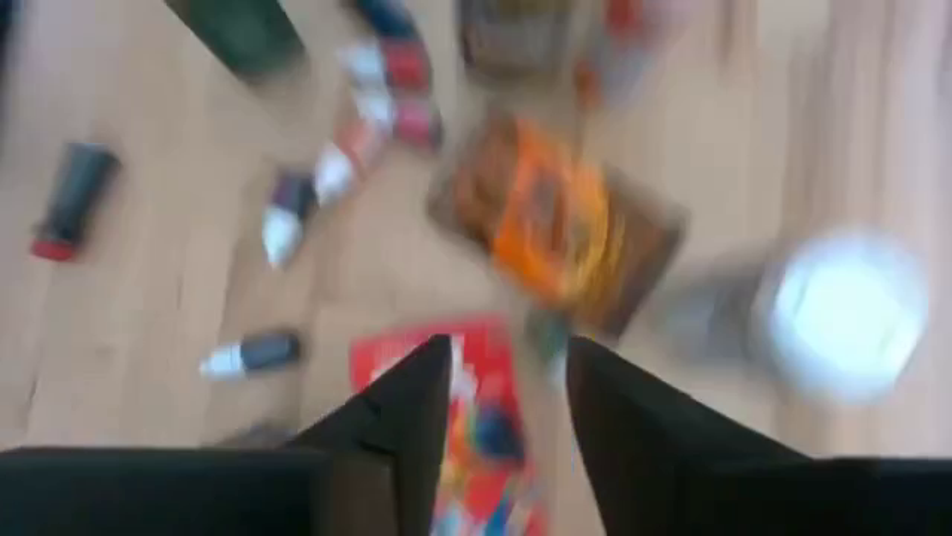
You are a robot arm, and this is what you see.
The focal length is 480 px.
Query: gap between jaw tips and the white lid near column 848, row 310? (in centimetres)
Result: 11.4
